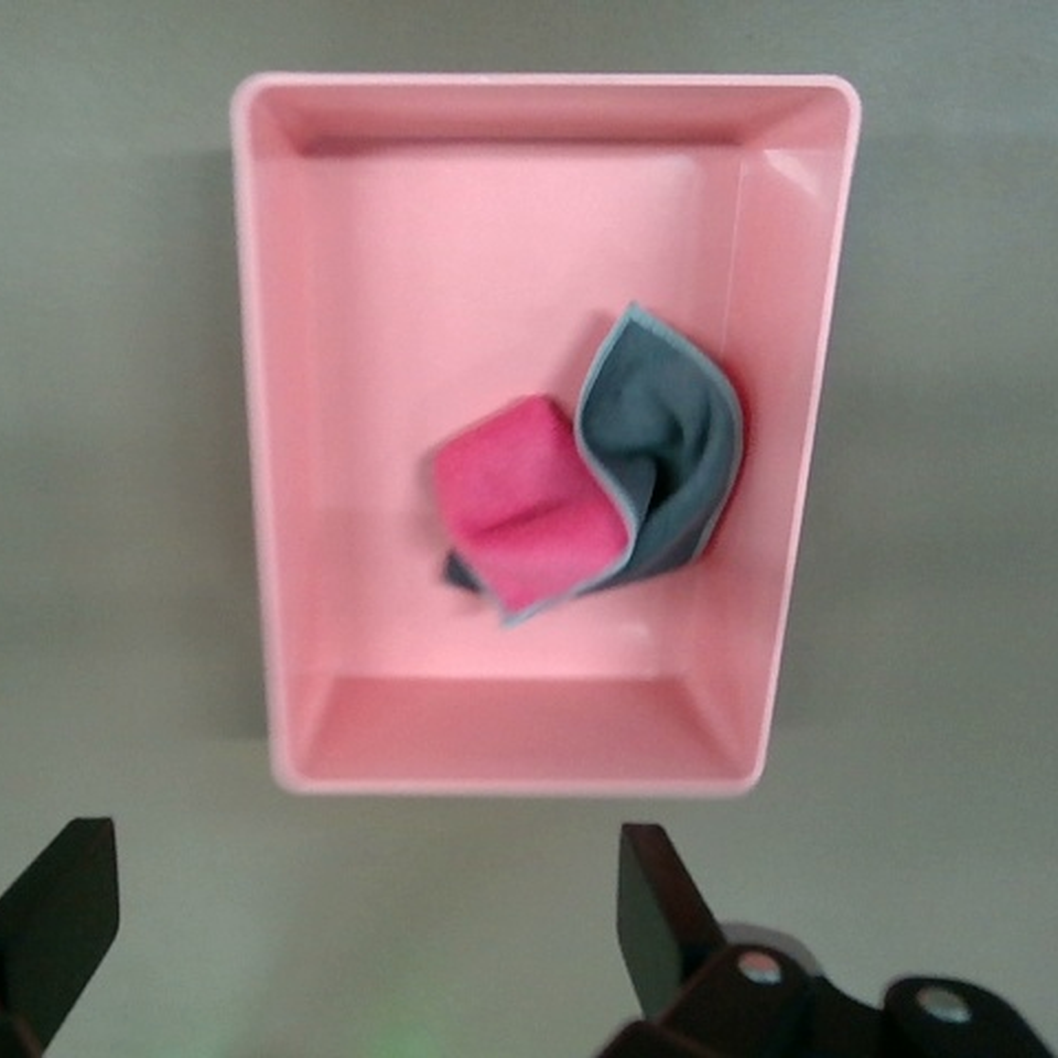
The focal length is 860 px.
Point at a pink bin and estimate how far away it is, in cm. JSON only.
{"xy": [342, 662], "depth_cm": 51.1}
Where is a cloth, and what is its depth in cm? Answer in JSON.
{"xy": [591, 488], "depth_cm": 45.4}
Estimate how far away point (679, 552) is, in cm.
47.1
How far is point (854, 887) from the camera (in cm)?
55.9
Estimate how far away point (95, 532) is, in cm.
48.6
